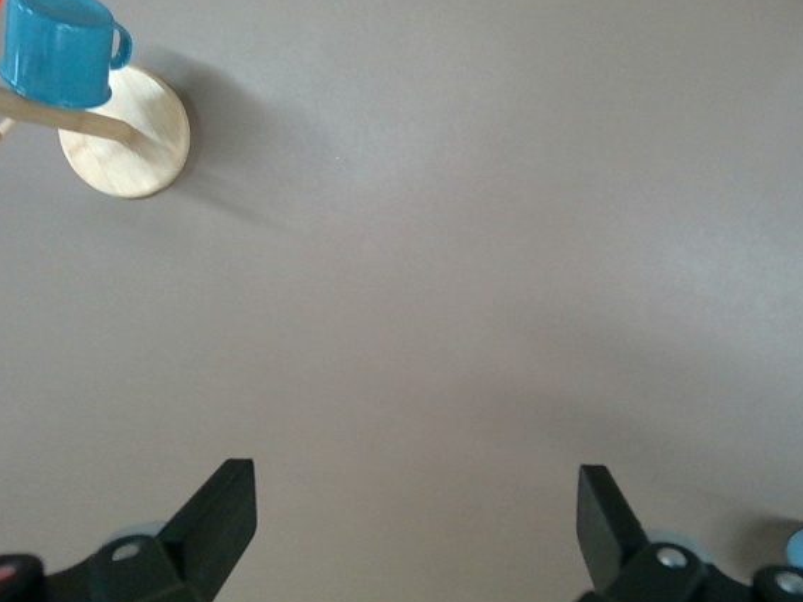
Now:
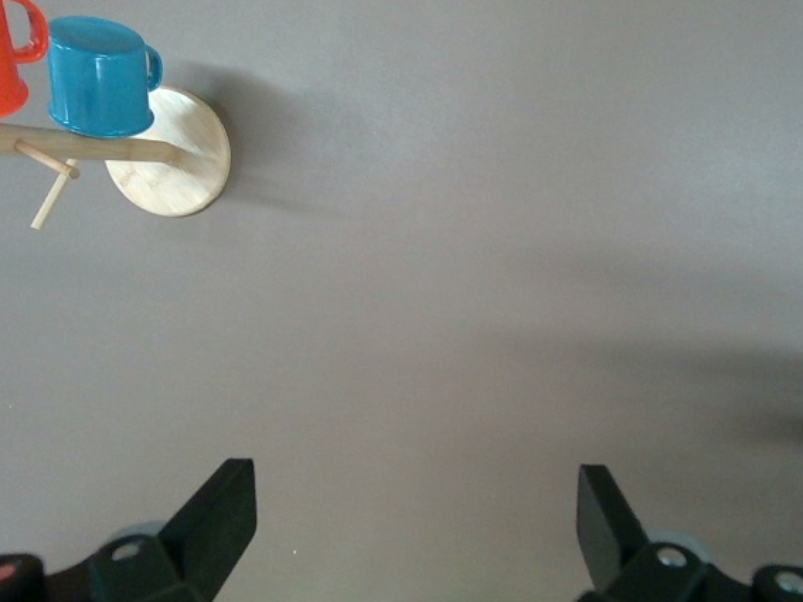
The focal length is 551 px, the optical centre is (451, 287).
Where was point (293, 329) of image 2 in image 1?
[216, 334]
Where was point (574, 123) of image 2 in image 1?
[532, 188]
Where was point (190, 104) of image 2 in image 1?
[158, 90]
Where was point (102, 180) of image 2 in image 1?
[50, 146]
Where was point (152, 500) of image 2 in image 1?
[27, 485]
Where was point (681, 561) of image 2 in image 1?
on the gripper
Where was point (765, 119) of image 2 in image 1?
[712, 221]
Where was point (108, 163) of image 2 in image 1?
[60, 131]
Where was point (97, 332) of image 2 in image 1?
[9, 297]
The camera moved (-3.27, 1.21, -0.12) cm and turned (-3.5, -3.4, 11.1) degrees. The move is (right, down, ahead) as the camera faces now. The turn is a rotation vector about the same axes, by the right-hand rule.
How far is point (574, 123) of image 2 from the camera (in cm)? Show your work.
Match in image 1: (532, 188)
Lens distortion: small
With the camera's turn undone = (532, 188) rotated by (3.5, 3.4, -11.1) degrees = (542, 135)
Disparity in x = 542 - 574 = -32 px
Pixels from centre = 542 - 451 = 91 px
Depth = (focal length * move right - pixels from centre * move ahead) / disparity = (551 * (-3.27) - 91 * (-0.12)) / (-32) = (-1801.77 - (-10.92)) / (-32) = -1790.85 / (-32) = 56.0 cm
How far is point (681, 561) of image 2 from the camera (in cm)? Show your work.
Match in image 1: it moves with the camera, so can't triangulate
Depth ~ 10.5 cm
